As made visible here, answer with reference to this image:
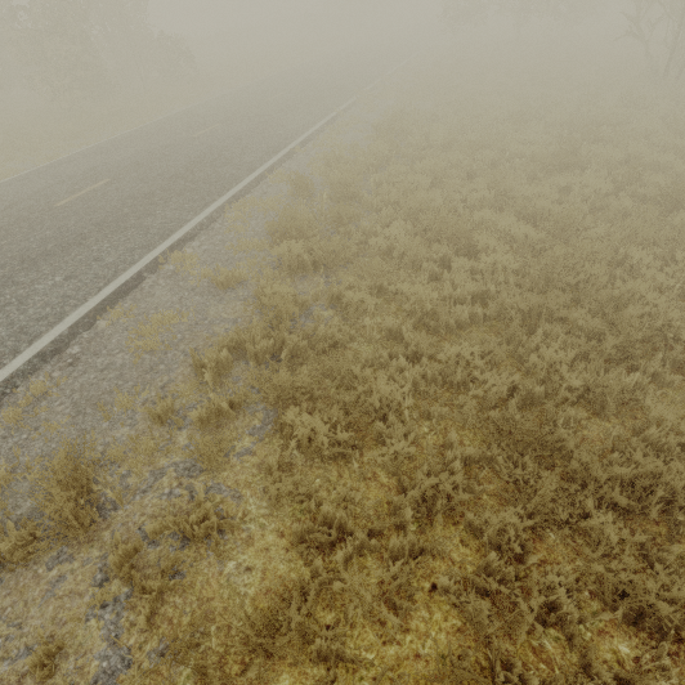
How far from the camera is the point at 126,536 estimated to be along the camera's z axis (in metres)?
3.66

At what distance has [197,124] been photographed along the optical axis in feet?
49.0

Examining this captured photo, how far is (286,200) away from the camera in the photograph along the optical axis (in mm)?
9566

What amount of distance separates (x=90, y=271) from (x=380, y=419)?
5.74m

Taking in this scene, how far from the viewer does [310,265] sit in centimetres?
676

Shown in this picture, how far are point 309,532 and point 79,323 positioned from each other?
15.4 feet

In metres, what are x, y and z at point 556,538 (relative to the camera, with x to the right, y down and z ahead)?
(1.73, 1.59, 3.39)

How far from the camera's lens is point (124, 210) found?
8.94 m

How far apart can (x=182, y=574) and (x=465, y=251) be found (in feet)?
21.8

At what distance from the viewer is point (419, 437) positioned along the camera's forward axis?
440 centimetres

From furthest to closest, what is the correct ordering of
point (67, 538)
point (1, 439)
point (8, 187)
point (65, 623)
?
point (8, 187) → point (1, 439) → point (67, 538) → point (65, 623)

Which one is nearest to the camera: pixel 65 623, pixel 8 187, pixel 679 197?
pixel 65 623

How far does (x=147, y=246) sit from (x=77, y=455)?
4.78m

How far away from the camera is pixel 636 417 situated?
15.3 feet

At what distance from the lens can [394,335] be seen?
5.81 metres

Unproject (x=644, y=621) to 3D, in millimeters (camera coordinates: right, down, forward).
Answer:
(2204, 2037, 3083)

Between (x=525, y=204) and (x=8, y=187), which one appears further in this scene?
(x=8, y=187)

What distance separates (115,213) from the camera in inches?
348

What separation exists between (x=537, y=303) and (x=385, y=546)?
12.2 feet

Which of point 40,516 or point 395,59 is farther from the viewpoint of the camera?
point 395,59

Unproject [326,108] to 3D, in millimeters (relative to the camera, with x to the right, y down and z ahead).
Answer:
(-643, -9174, 16103)

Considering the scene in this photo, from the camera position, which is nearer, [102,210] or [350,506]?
[350,506]
